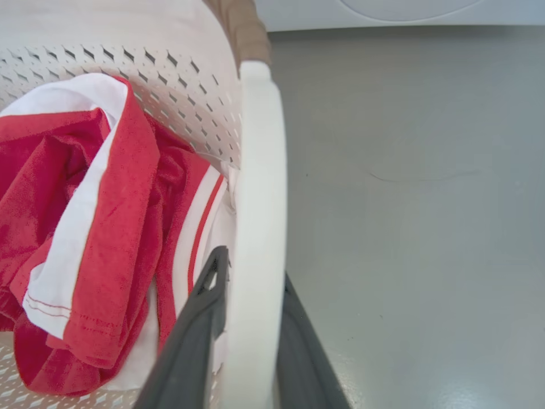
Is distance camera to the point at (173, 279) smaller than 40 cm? yes
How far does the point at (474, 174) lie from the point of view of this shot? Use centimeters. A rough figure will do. ~19 cm
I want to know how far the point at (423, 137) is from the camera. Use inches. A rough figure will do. ~8 in
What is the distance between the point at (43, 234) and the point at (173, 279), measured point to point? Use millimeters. ~90 mm
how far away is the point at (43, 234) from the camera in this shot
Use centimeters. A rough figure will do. ~16 cm
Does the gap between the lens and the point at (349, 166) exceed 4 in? yes
